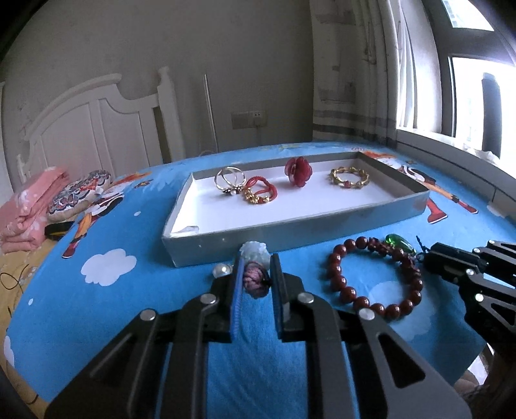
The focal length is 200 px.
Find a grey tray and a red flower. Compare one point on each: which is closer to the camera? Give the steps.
Grey tray: at (283, 233), depth ≈ 16.0 cm
Red flower: at (298, 170), depth ≈ 26.7 cm
Compare the depths: 16.0 < 26.7
Closer: grey tray
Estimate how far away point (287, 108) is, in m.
0.907
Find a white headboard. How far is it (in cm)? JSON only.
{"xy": [96, 129], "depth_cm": 75.1}
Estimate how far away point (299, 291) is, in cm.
8.2
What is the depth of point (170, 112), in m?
0.801
